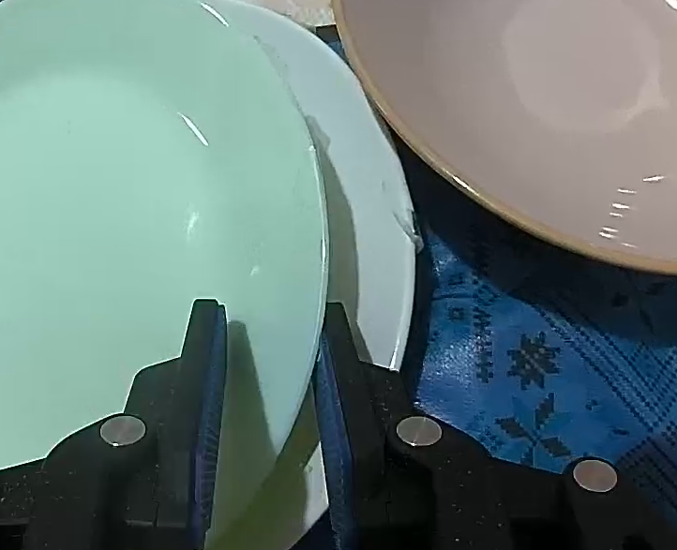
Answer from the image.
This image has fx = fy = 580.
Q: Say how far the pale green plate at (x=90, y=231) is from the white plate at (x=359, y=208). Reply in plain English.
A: About 2.9 in apart.
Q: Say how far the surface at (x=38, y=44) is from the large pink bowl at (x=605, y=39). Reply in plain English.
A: About 7.3 in apart.
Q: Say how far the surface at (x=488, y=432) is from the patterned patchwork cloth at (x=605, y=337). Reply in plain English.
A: About 1.4 in apart.
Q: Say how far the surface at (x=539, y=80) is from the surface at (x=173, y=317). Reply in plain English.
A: About 5.0 in apart.
